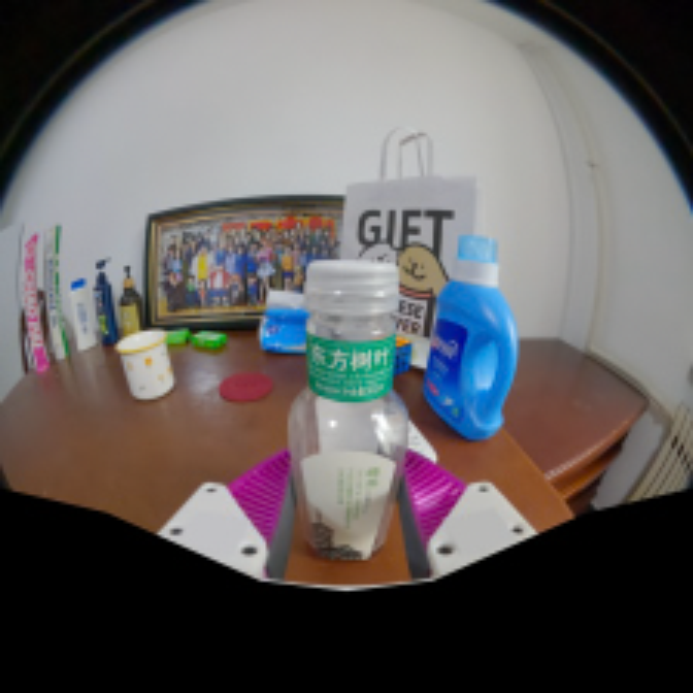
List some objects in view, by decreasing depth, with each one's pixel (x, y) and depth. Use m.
framed group photo: [215, 264], 0.618 m
green box: [180, 335], 0.561 m
green box: [211, 338], 0.539 m
blue tissue pack: [283, 329], 0.526 m
amber pump bottle: [131, 304], 0.517 m
white paper gift bag: [419, 224], 0.411 m
red round coaster: [239, 388], 0.391 m
white cup: [143, 354], 0.305 m
blue detergent bottle: [471, 360], 0.296 m

